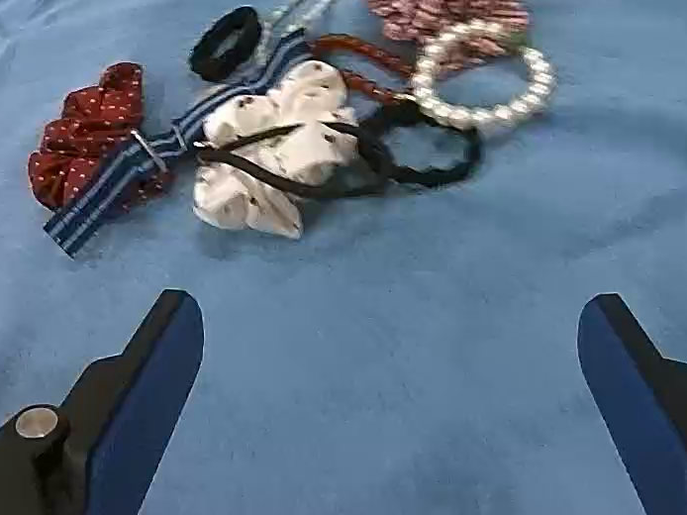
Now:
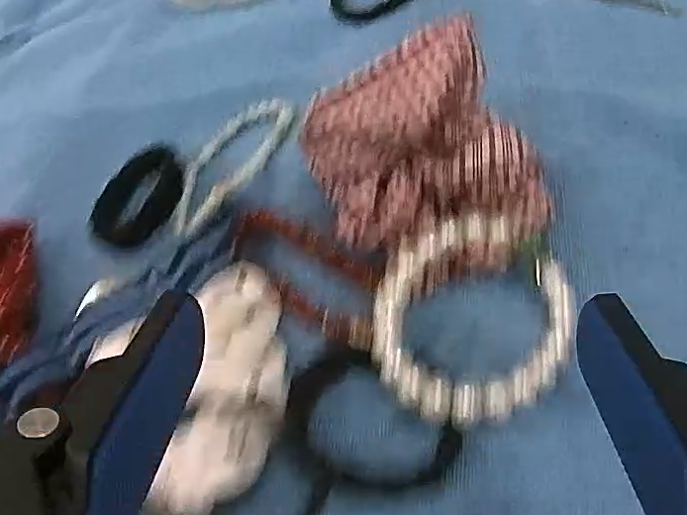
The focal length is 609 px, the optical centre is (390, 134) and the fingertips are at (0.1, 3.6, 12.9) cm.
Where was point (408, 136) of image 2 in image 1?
out of view
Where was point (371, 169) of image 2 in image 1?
out of view
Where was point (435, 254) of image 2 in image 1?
[451, 38]
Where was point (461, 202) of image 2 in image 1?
[467, 8]
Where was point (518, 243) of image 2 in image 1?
[507, 33]
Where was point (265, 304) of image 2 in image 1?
[337, 78]
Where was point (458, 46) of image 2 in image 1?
out of view
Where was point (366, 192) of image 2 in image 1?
[403, 3]
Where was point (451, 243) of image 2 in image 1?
[462, 33]
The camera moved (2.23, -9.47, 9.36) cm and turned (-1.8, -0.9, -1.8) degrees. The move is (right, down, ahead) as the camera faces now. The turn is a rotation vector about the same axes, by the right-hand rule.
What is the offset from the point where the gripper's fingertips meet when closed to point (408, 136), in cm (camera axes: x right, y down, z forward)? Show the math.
In image 1: out of view, so can't triangulate
Depth ~ 19.5 cm
Right of the camera = (x - centre x) * depth / focal length = (408 - 390) * 19.5 / 609 = 0.6 cm
Down from the camera = (y - centre y) * depth / focal length = (136 - 134) * 19.5 / 609 = 0.1 cm
From the fingertips = (right, down, depth) - fingertips = (0.6, 0.1, 19.5) - (0.1, 3.6, 12.9) = (0.5, -3.5, 6.6) cm
Between the fingers? no
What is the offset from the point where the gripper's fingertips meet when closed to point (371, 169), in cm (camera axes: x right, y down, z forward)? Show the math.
In image 1: out of view, so can't triangulate
Depth ~ 20.0 cm
Right of the camera = (x - centre x) * depth / focal length = (371 - 390) * 20.0 / 609 = -0.6 cm
Down from the camera = (y - centre y) * depth / focal length = (169 - 134) * 20.0 / 609 = 1.1 cm
From the fingertips = (right, down, depth) - fingertips = (-0.6, 1.1, 20.0) - (0.1, 3.6, 12.9) = (-0.7, -2.5, 7.1) cm
Between the fingers? no
